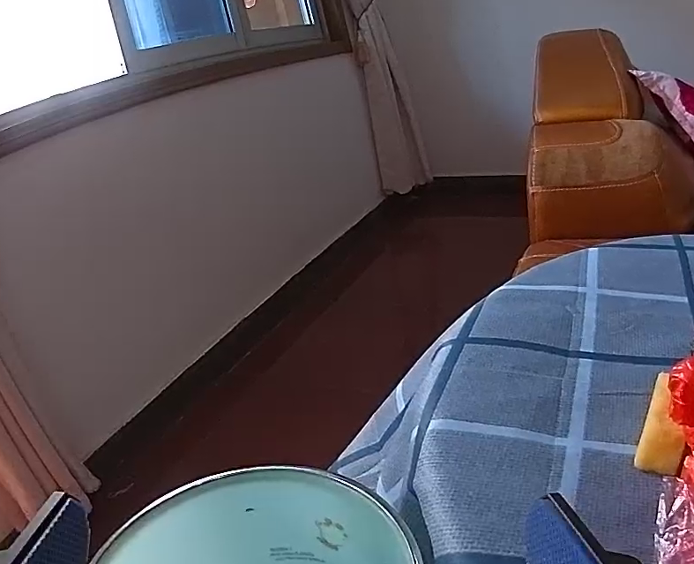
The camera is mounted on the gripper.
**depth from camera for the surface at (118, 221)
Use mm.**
1320 millimeters.

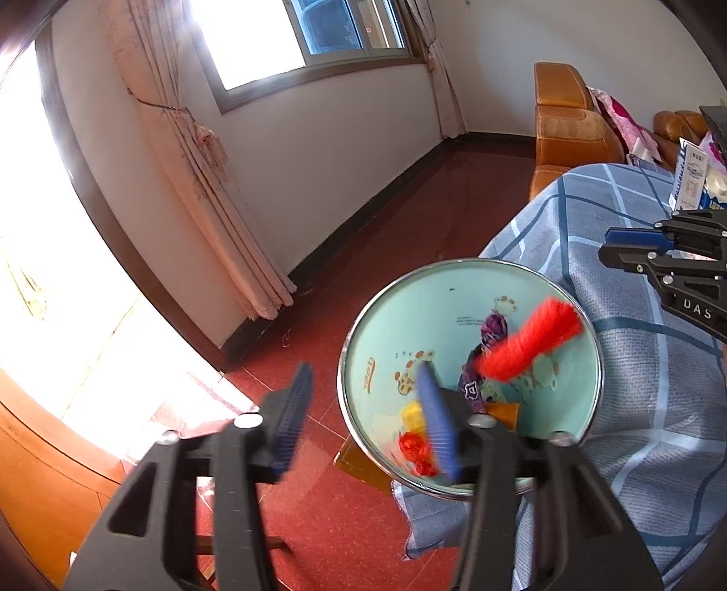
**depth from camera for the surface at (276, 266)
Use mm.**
1019 millimeters.

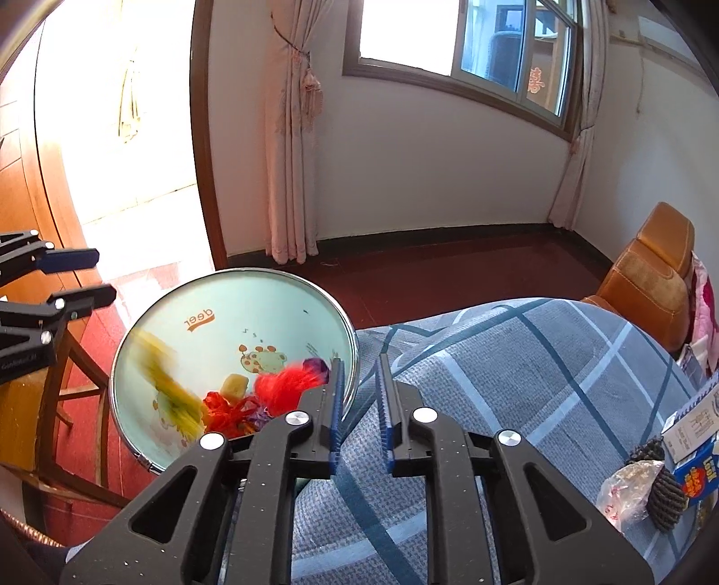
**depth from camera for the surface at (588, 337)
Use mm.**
228 millimeters.

